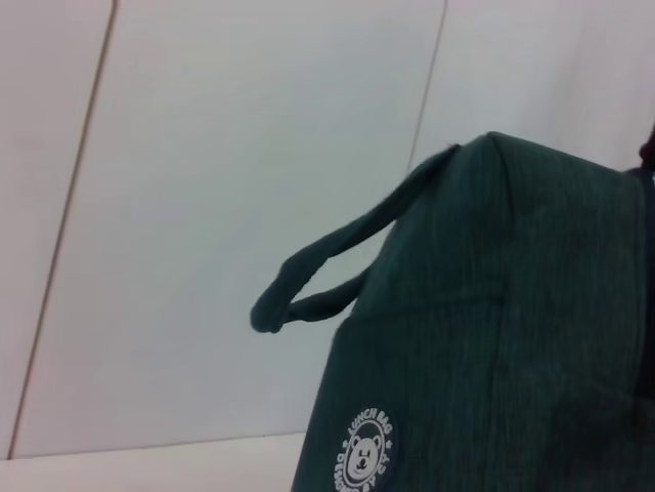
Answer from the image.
Camera distance of the surface at (219, 25)?

49.5 cm.

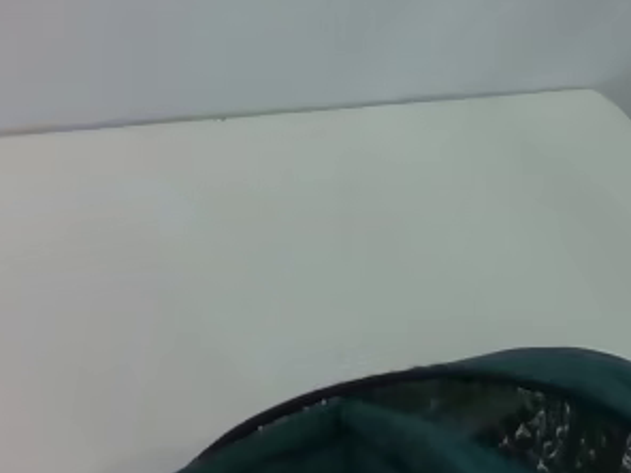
Camera distance of the surface at (563, 39)?

74.9 cm.

